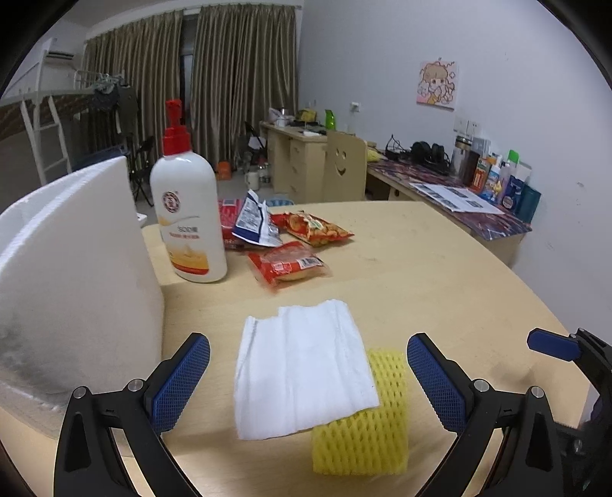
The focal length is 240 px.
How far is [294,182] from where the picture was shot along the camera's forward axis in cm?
170.8

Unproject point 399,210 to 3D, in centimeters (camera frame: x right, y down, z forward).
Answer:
(19.2, -11.9, 46.0)

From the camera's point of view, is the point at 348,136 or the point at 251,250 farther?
the point at 348,136

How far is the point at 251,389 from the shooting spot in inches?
6.00

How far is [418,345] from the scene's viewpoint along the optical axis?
0.092 meters

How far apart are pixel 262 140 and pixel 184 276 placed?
9.038ft

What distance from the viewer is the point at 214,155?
279.6 cm

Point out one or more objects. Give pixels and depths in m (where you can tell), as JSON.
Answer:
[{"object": "yellow foam net sleeve", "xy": [363, 431]}, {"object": "white foam box", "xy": [73, 291]}, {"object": "cluttered desk", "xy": [459, 195], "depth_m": 0.643}, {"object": "red pump", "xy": [187, 213], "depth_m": 0.192}, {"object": "folded white cloth", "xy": [301, 366], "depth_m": 0.162}]

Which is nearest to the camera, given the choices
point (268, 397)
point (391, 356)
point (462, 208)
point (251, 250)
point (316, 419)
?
point (316, 419)

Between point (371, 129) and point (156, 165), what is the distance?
170.9 cm

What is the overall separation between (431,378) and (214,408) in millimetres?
148

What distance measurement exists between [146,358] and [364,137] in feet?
6.210

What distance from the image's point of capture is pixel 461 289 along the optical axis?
0.885 ft

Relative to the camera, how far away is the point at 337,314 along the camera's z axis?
0.657 ft

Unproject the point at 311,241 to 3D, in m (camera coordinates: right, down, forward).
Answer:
(0.006, -0.031, 0.298)

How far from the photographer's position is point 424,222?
1.397 ft

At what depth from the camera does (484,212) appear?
1.801 ft

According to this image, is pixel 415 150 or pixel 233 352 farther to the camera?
pixel 415 150
